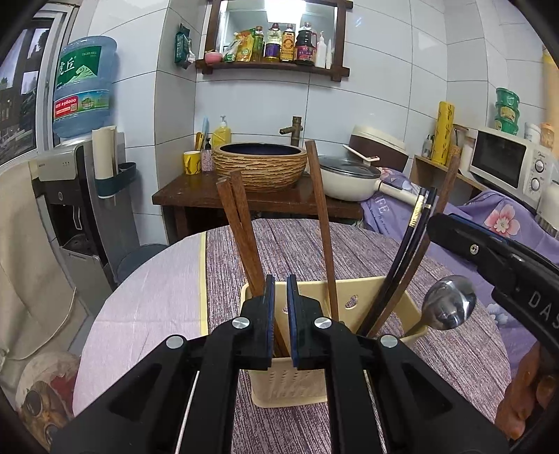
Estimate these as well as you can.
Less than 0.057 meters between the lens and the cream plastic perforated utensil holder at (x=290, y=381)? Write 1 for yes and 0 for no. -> 0
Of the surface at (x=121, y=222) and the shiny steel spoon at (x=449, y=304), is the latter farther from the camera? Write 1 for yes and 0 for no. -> 0
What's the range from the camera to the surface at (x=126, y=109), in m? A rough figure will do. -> Roughly 0.59 meters.
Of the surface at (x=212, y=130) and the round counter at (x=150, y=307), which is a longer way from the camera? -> The surface at (x=212, y=130), it's more distant.
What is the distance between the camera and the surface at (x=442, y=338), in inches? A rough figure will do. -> 10 inches.
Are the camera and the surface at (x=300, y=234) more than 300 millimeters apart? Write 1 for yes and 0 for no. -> 1
